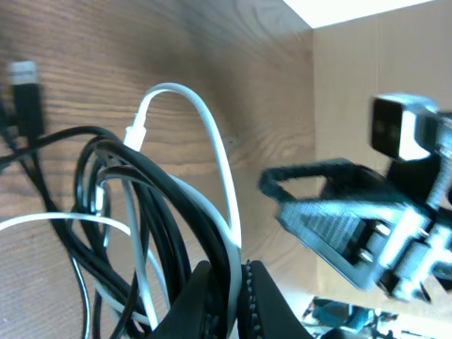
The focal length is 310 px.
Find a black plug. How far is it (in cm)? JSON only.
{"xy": [24, 69], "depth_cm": 23.0}
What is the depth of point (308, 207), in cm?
18.7
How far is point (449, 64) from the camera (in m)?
0.718
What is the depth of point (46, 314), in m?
0.248
